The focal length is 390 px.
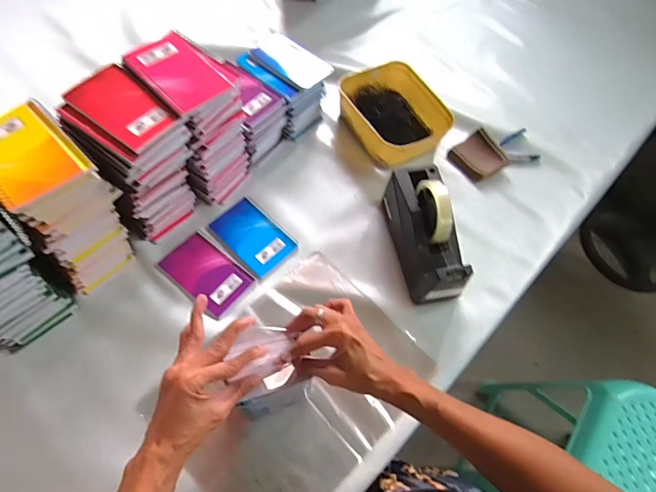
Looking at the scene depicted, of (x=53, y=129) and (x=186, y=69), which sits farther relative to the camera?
(x=186, y=69)

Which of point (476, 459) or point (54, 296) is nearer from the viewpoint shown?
point (476, 459)

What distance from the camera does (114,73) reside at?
1.644 ft

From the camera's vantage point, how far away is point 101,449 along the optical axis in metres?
0.491

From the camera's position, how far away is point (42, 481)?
18.62 inches

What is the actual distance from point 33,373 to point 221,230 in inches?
12.43

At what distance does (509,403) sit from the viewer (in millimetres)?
1360

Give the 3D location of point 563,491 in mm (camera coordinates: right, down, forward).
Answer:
(201, 209, 338)

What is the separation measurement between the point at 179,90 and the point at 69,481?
0.502 metres

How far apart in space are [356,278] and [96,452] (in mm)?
422

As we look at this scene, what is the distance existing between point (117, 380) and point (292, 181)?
40.7 cm

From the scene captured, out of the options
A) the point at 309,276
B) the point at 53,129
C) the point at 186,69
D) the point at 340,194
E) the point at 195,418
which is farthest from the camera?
the point at 340,194

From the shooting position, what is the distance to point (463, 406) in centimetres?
38.3

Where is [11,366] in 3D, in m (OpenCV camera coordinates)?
(-0.415, 0.158, 0.509)

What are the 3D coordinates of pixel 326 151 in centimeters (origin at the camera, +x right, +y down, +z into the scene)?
(-0.3, -17.9, 74.6)

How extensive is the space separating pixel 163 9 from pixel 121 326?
0.751m

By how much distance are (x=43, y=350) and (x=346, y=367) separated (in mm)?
434

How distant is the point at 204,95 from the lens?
496 mm

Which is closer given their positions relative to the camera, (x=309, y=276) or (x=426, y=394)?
(x=426, y=394)

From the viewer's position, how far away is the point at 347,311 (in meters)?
0.460

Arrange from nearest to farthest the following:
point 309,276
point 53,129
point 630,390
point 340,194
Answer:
point 53,129
point 309,276
point 340,194
point 630,390

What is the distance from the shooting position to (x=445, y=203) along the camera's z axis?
1.844ft

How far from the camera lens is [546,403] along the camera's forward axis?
128.0 cm
